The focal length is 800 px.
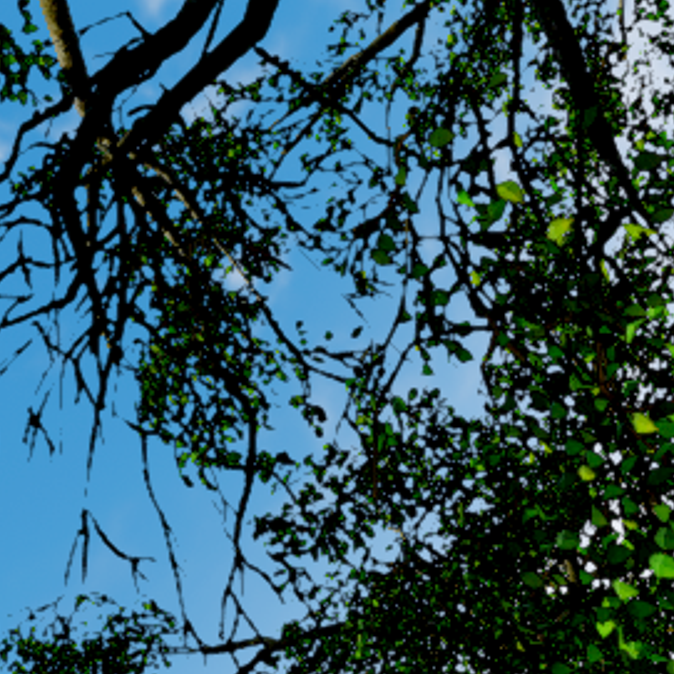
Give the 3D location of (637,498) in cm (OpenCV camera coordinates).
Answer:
(155, 86, 430)

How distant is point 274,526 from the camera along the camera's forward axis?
326cm

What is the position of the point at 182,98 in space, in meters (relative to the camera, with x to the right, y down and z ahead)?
(-0.66, -0.98, 3.32)

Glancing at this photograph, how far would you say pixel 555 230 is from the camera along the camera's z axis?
376 centimetres

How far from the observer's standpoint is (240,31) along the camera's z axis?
12.0ft

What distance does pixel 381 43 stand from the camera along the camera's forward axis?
1136 cm

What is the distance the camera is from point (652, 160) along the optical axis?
12.3 feet

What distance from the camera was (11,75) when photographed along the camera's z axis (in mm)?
7394

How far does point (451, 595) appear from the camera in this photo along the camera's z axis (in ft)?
34.8

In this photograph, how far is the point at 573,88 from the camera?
3.89m

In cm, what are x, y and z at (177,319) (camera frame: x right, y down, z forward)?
(-169, -16, 812)

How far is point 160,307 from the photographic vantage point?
868 cm
